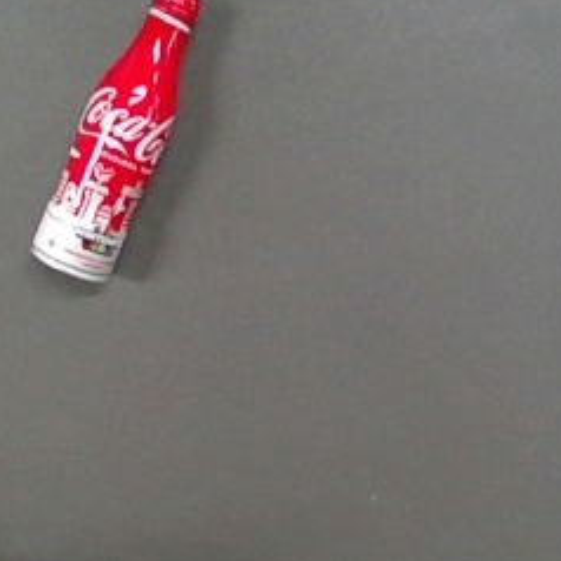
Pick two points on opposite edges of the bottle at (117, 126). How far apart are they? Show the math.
Real size ≈ 5.3 cm
Endpoints: (83, 113), (167, 147)
Size in the image = √((167 - 83)² + (147 - 113)²) = 91 px
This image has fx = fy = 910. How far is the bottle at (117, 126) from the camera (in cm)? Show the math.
Depth = focal length × real size / size in the image = 910 × 5.3 / 91 = 53.0 cm
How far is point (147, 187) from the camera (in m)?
0.601
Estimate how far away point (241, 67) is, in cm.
58.3
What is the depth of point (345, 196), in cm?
59.9
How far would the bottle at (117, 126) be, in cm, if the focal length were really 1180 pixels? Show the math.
Depth = focal length × real size / size in the image = 1180 × 5.3 / 91 = 68.7 cm
